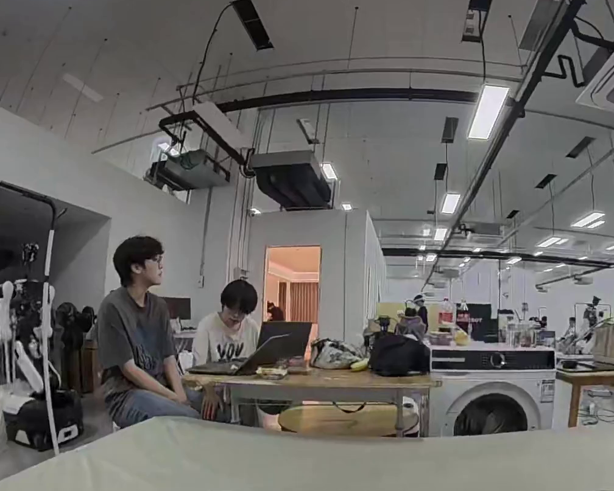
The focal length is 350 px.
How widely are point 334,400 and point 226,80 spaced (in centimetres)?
619.0

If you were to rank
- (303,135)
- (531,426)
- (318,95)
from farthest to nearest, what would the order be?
1. (303,135)
2. (318,95)
3. (531,426)

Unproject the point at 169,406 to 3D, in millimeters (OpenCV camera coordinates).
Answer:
(-622, 624, 1322)

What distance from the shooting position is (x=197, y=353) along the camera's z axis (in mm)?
1903

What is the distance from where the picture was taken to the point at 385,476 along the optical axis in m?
0.690

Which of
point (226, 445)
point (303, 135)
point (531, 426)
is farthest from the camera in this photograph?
point (303, 135)

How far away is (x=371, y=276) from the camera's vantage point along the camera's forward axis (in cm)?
708.8

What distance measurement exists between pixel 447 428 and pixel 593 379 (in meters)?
0.723

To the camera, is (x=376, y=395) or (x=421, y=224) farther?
(x=421, y=224)

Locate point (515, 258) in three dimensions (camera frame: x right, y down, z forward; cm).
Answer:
(501.5, 12.5, 745.9)

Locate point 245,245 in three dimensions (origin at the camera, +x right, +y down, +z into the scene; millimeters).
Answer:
(-1207, -30, 6920)

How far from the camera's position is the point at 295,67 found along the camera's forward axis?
18.498 feet

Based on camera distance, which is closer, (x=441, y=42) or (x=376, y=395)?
(x=376, y=395)

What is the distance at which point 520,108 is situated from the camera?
3.616m

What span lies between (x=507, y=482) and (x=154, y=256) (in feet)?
5.598

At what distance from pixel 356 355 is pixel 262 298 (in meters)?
5.322

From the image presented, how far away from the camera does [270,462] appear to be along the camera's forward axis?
31.70 inches

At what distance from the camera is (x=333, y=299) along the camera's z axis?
6466mm

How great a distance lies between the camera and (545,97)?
205.27 inches

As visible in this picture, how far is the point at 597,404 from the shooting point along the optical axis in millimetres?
2570

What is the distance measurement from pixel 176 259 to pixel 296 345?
4.928 m

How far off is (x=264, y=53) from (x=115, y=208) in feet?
10.908

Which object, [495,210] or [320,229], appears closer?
[320,229]
